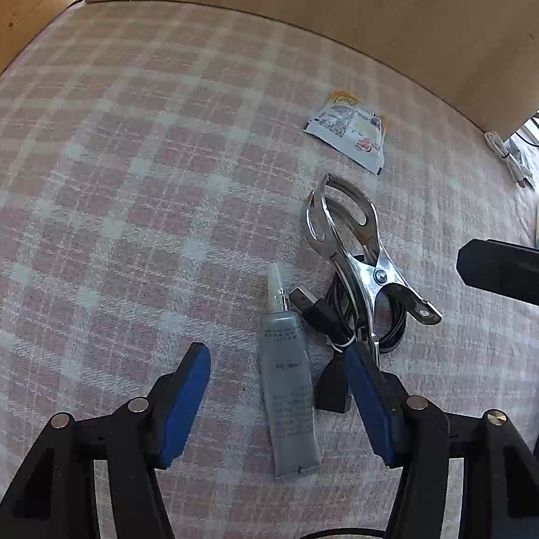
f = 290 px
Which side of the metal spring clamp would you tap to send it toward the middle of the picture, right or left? right
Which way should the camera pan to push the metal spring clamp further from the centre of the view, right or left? left
